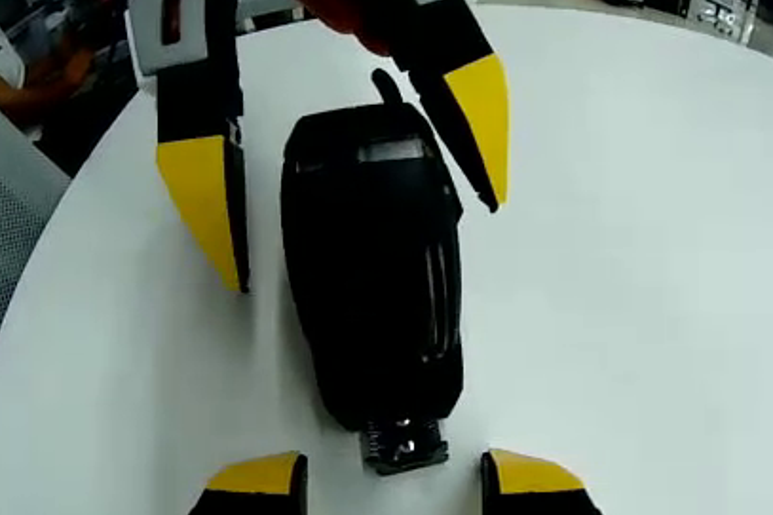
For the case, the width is 4.4cm.
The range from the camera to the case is 9.5cm.
